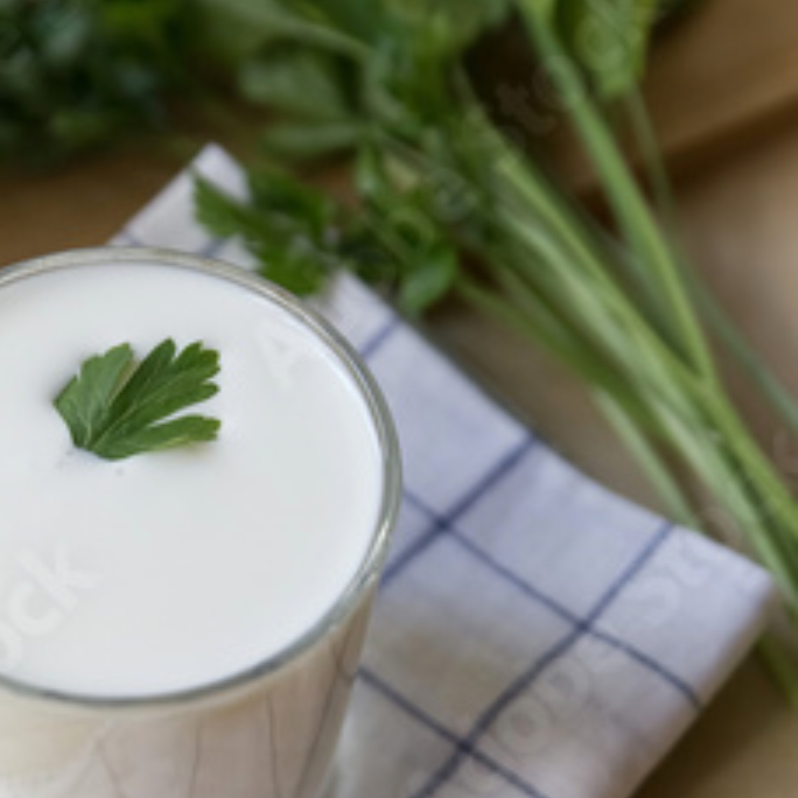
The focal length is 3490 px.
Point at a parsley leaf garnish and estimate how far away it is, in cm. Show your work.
Pixel: (141, 400)
Endpoints: (64, 418), (211, 383)
Size in the image = √((211 - 64)² + (418 - 383)²) = 151 px
Real size ≈ 2.3 cm
Distance from the camera = focal length · real size / size in the image = 3490 · 2.3 / 151 = 53.2 cm
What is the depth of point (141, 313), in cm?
55.5
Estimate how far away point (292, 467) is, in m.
0.535
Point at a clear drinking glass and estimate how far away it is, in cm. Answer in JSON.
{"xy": [127, 754], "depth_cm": 51.9}
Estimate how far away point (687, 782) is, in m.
0.595
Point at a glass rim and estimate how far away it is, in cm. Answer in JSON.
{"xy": [141, 694], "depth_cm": 50.9}
